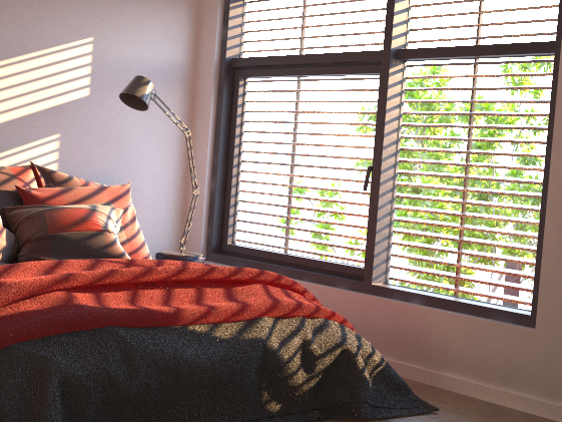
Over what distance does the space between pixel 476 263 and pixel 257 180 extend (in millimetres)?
1830

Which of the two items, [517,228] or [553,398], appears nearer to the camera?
[553,398]

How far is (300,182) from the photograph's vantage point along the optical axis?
5851 millimetres

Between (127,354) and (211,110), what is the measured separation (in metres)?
3.18

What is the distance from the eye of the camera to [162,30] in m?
6.13

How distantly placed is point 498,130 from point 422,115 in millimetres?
516

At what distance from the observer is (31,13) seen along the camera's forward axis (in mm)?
5430

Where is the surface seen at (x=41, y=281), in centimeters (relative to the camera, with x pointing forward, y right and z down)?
(339, -92, 27)

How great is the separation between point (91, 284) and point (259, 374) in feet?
2.70

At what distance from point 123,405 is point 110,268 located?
863 millimetres

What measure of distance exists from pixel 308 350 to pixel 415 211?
1.48m

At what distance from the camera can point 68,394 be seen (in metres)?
3.11

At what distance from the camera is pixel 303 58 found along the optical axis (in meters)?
5.76

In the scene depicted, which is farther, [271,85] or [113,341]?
[271,85]

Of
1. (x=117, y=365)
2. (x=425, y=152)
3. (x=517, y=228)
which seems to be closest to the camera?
(x=117, y=365)

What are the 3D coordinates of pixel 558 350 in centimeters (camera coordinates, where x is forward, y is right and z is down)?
(433, 134, 67)

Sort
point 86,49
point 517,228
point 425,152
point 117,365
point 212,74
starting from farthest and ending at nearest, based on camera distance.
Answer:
1. point 212,74
2. point 86,49
3. point 425,152
4. point 517,228
5. point 117,365

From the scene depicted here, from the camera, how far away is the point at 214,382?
11.8ft

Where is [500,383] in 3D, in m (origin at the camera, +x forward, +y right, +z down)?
(4.56, 1.12, 0.88)

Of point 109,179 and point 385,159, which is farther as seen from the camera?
point 109,179

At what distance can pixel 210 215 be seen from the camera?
630 centimetres

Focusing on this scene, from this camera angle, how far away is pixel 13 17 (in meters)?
5.35

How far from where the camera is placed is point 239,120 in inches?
247
